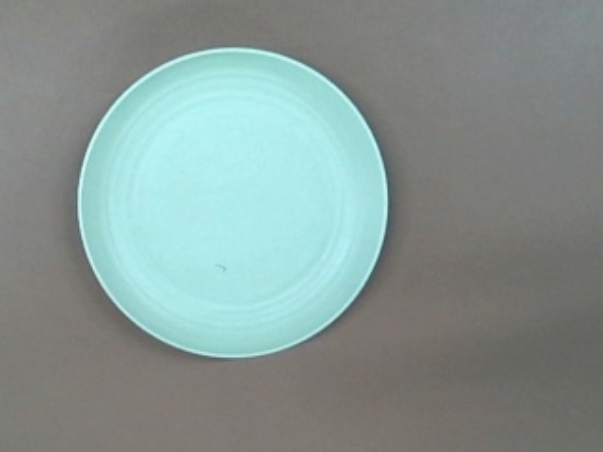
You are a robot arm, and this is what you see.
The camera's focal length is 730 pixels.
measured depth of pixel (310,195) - 0.557 meters
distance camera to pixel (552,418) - 0.594 meters
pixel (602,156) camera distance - 0.578 meters
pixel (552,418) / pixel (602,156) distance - 0.207 meters
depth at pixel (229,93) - 0.542 meters
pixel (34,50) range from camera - 0.531 meters
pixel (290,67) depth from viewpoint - 0.531 meters
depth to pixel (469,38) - 0.561 meters
